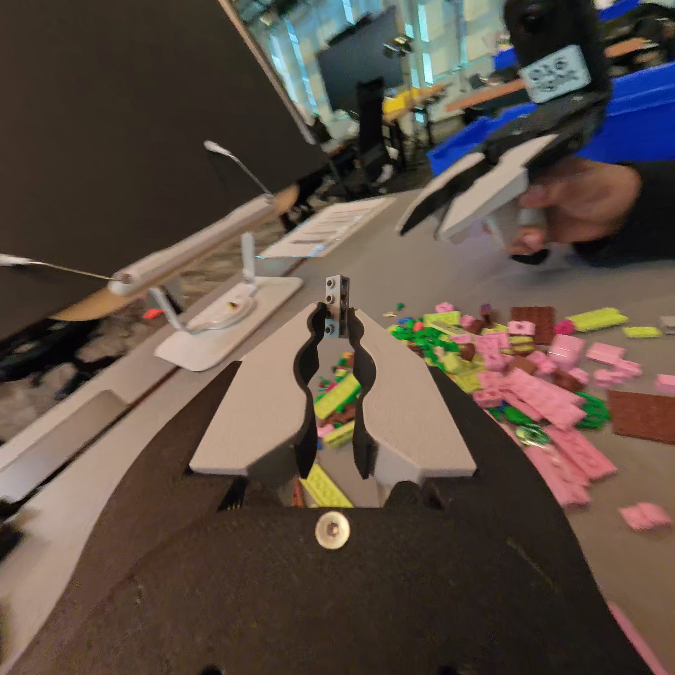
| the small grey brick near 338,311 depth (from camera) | 0.142 metres. |
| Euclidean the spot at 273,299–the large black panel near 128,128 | 0.255 metres. |
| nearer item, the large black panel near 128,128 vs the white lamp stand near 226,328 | The large black panel. |
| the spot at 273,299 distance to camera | 0.459 metres. |
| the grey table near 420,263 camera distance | 0.401 metres. |
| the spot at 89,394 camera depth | 0.424 metres. |
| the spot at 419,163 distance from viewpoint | 3.832 metres. |
